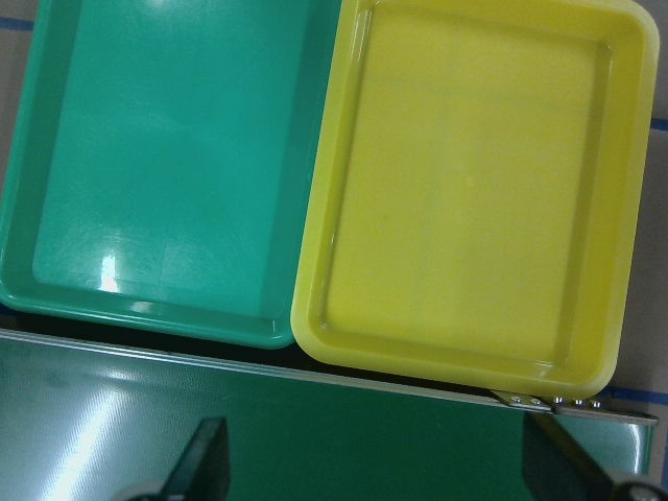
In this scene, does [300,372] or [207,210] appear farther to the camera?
[207,210]

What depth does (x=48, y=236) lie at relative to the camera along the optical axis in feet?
1.307

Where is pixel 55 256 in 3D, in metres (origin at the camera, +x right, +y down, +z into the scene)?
(-0.231, 0.005, 0.398)

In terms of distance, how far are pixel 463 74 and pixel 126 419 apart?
0.376 metres

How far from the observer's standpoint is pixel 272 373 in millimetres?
341

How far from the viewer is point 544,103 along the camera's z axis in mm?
416

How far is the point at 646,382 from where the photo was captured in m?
0.415

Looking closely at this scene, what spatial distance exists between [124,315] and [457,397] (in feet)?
0.848

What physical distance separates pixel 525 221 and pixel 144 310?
323mm

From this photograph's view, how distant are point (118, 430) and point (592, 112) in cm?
45.0

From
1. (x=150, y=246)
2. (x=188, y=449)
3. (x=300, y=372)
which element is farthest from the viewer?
(x=150, y=246)

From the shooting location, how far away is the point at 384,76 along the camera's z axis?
41.1 cm

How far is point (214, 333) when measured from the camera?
1.244 ft

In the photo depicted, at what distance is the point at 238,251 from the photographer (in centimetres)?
40.4

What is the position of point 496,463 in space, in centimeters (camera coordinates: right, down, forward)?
(11.2, 15.0, 34.0)

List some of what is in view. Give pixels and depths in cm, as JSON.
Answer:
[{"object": "green tray", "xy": [157, 157], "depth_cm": 40.4}]

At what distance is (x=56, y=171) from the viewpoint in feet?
1.312

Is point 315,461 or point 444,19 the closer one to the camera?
point 315,461
